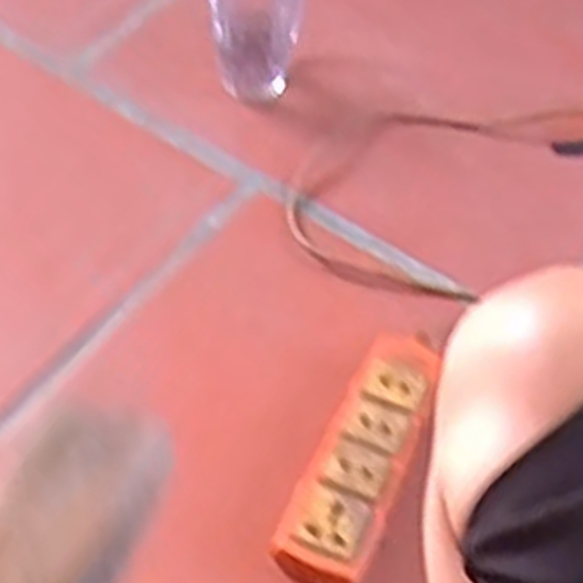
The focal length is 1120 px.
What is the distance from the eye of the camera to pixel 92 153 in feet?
3.331

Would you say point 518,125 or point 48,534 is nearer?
point 48,534

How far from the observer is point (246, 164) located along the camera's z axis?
1014 millimetres

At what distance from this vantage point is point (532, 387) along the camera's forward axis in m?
0.427

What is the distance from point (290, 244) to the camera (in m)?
0.953

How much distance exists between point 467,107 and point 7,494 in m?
0.785

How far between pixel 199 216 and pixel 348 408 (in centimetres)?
24.6

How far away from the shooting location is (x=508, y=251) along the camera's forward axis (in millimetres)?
974

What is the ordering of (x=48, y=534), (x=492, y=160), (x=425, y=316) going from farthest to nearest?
(x=492, y=160) > (x=425, y=316) > (x=48, y=534)

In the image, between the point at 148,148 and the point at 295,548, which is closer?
the point at 295,548

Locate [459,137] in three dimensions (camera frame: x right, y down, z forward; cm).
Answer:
(15.3, -14.0, 101.9)

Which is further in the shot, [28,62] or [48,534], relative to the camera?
[28,62]

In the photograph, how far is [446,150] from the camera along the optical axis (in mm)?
1007

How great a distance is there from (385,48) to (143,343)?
0.417 metres

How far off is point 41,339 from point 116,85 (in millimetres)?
300

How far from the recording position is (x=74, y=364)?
0.877 meters

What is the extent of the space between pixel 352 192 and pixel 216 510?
0.315 metres

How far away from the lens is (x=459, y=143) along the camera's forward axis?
3.342 feet

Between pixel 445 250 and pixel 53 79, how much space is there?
1.348 ft

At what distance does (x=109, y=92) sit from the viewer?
41.82 inches

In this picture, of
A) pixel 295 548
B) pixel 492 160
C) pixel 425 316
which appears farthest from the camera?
pixel 492 160

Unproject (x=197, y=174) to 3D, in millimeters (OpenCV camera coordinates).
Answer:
(-85, -106, 1005)

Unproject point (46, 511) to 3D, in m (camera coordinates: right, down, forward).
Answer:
(-0.080, 0.072, 0.365)
